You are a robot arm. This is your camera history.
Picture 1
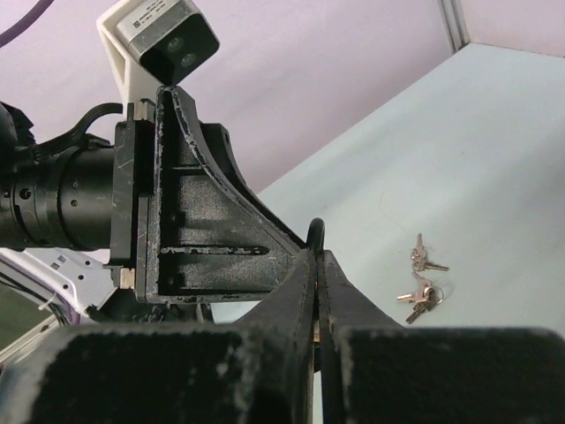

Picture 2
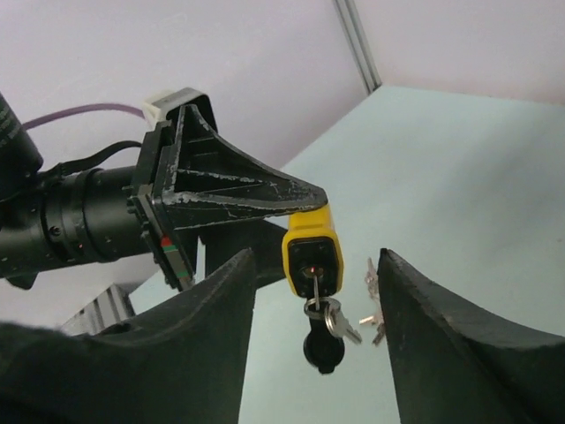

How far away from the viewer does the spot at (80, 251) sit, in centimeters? 23.0
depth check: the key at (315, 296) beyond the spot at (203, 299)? Yes.
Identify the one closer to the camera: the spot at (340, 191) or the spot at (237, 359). spot at (237, 359)
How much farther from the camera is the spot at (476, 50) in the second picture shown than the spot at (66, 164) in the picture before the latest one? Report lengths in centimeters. 41.3
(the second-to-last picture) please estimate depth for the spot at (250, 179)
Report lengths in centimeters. 83.3
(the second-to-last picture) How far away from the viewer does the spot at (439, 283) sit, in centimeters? 42.3
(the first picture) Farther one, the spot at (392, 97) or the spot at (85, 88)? spot at (392, 97)
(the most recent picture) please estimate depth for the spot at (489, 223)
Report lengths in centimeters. 45.9
